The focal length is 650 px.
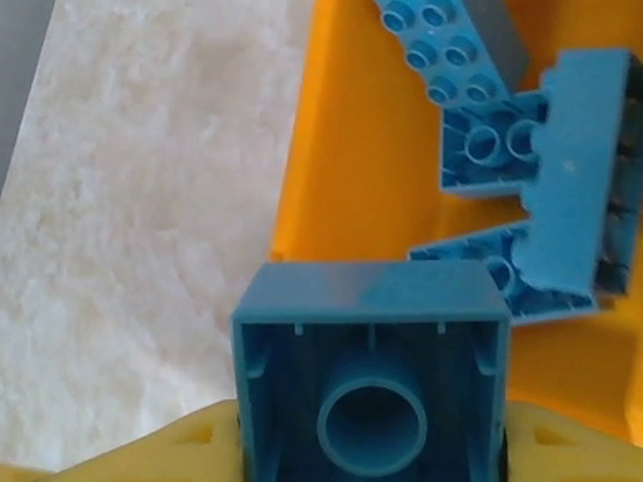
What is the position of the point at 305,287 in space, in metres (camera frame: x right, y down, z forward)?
(-0.002, 0.006, 0.084)

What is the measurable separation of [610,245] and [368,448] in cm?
11.0

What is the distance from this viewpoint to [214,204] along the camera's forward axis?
1.146ft

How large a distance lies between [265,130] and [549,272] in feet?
0.64

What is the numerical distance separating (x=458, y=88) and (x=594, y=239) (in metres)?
0.08

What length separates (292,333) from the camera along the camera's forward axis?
0.09m

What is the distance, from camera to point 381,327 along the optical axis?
84 millimetres

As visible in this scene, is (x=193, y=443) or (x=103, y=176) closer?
(x=193, y=443)

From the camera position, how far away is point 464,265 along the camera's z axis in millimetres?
90

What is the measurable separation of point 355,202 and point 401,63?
5.0 cm

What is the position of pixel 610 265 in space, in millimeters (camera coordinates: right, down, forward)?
(76, 7, 166)

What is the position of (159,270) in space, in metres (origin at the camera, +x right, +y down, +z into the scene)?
(-0.090, 0.016, 0.375)

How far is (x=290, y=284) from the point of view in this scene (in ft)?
0.28

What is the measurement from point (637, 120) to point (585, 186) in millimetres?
27

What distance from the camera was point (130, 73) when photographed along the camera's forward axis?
1.376 ft

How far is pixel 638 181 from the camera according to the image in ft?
0.55

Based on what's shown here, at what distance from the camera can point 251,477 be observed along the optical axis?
8.1 centimetres

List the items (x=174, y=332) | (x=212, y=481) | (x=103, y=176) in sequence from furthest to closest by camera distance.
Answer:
1. (x=103, y=176)
2. (x=174, y=332)
3. (x=212, y=481)

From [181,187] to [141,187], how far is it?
0.04 meters

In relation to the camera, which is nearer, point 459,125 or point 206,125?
point 459,125

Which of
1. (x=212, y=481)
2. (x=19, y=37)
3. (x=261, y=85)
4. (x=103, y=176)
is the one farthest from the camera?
(x=19, y=37)

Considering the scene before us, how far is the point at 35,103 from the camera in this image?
1.644 feet

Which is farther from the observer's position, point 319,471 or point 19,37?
point 19,37
